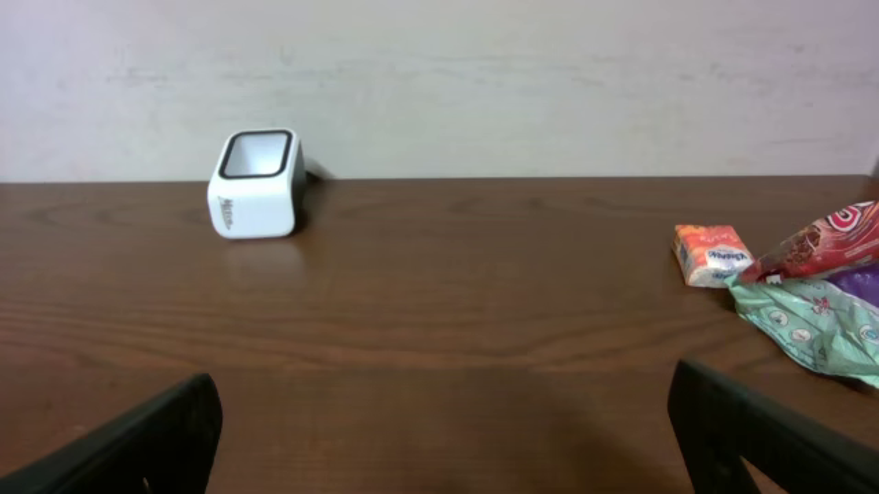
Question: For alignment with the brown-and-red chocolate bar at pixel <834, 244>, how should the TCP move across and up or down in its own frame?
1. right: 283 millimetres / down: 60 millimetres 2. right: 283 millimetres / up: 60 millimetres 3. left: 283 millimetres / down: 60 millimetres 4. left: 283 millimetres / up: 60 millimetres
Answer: 1. right: 283 millimetres / down: 60 millimetres

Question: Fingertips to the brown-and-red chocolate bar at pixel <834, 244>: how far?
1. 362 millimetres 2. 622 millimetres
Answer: 1. 362 millimetres

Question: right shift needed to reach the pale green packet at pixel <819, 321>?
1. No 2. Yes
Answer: 2. Yes

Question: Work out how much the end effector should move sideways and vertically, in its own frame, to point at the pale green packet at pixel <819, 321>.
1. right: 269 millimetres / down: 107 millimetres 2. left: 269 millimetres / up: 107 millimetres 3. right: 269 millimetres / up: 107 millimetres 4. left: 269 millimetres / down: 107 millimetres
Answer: 1. right: 269 millimetres / down: 107 millimetres

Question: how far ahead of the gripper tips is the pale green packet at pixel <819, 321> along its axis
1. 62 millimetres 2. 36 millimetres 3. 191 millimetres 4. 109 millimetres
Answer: 3. 191 millimetres

